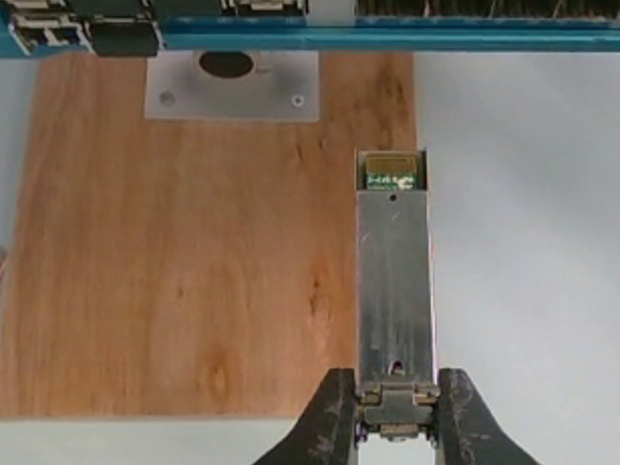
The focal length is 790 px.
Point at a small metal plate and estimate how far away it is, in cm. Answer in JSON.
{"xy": [230, 83], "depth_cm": 45.2}
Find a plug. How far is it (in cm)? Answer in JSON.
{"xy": [397, 278], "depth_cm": 14.4}
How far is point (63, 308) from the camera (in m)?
0.40
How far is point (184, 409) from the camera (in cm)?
39.2
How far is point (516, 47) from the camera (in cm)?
17.6
